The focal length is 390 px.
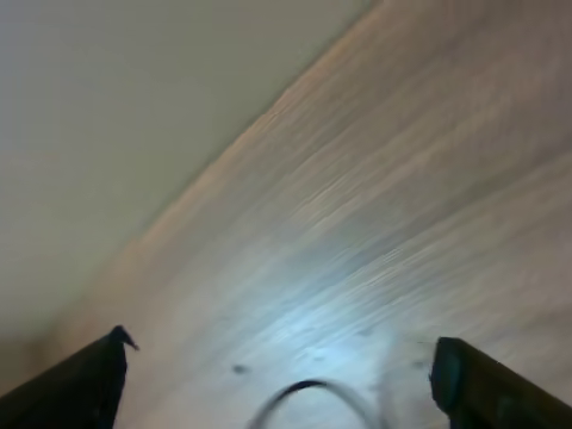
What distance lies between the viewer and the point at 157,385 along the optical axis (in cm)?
53.7

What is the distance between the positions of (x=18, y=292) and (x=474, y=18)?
0.77 metres

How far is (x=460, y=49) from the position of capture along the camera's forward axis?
337mm

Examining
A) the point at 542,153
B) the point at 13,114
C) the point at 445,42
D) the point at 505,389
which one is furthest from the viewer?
the point at 13,114

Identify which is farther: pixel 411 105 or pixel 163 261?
pixel 163 261

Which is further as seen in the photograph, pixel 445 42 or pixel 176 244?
pixel 176 244

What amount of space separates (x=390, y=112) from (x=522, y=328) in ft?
0.71

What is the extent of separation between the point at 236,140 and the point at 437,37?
26.3cm

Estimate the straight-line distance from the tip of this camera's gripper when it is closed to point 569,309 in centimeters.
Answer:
26.3

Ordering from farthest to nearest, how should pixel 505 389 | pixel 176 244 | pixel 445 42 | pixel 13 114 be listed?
pixel 176 244 → pixel 13 114 → pixel 445 42 → pixel 505 389

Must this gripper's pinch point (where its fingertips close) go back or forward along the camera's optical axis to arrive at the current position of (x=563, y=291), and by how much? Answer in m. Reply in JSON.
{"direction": "forward", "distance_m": 0.175}

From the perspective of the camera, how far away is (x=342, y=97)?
0.41 meters

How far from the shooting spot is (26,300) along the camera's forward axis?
0.69 metres

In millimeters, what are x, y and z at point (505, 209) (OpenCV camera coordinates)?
(171, -4, 299)

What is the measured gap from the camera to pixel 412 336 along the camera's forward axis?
1.082 feet

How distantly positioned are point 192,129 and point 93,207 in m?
0.19

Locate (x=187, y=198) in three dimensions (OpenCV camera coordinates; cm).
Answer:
(-14.1, -2.3, 55.3)

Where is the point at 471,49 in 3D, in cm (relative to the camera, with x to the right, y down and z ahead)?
(16.0, -14.2, 33.1)

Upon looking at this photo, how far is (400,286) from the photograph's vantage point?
1.124 feet

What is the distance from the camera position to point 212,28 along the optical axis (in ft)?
1.20

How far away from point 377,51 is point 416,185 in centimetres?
14.7

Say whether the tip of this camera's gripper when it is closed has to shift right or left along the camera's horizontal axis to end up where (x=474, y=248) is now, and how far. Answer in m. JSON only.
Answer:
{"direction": "right", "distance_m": 0.152}

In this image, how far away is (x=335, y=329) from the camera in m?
0.38

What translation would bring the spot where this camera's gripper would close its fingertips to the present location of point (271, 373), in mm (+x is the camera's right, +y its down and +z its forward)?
(-16, 138, 323)

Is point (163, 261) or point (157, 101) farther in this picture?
point (163, 261)

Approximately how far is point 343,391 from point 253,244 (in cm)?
18.8

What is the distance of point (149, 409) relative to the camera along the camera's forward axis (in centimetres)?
54.3
